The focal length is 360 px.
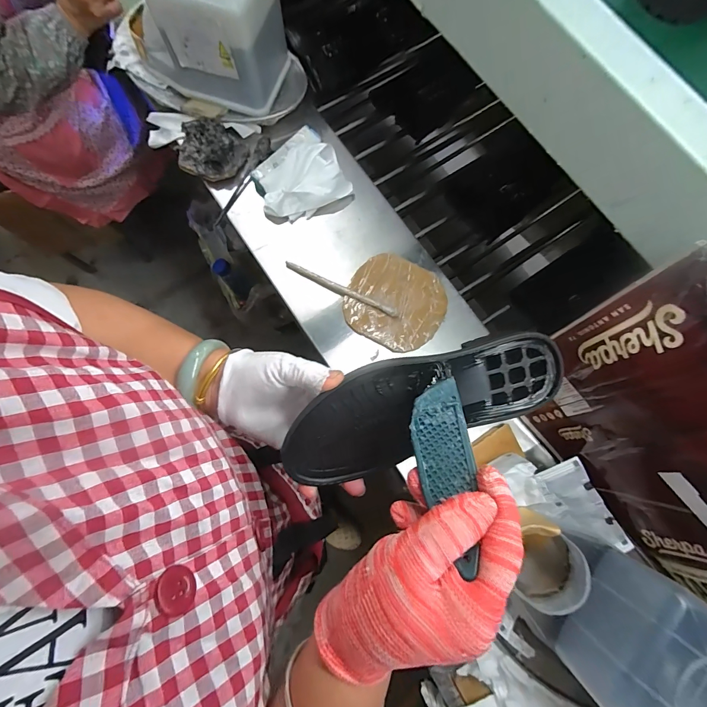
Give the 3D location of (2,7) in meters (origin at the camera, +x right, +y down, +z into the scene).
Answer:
(-0.618, -0.609, 0.635)

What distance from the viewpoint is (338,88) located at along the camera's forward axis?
687 millimetres

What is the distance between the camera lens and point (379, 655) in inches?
7.04

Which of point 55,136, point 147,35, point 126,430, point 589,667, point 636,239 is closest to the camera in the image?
point 126,430

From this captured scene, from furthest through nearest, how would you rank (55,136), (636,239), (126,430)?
(55,136), (636,239), (126,430)

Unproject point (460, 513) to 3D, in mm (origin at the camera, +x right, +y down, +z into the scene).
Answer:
(56, 83, 188)

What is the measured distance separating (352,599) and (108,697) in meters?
0.118

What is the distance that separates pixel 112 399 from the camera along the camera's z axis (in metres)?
0.204

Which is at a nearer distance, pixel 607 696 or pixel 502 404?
pixel 502 404

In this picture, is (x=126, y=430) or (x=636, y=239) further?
(x=636, y=239)

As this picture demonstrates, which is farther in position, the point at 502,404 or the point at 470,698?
the point at 470,698

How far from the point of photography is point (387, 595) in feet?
0.590

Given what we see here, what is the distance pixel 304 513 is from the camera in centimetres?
43.3

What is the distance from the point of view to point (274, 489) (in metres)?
0.412

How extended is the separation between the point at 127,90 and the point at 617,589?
1.318 meters

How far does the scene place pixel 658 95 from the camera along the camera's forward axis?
0.259 metres

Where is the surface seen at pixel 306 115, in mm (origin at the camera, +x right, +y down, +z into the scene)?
(-83, -427, 646)

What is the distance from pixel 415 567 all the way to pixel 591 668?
1.079ft

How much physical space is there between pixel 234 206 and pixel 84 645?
58.1 cm

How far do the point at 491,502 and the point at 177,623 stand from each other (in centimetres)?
18.0

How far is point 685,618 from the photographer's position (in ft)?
1.051

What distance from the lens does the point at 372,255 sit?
1.937 ft

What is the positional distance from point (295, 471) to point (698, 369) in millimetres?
332
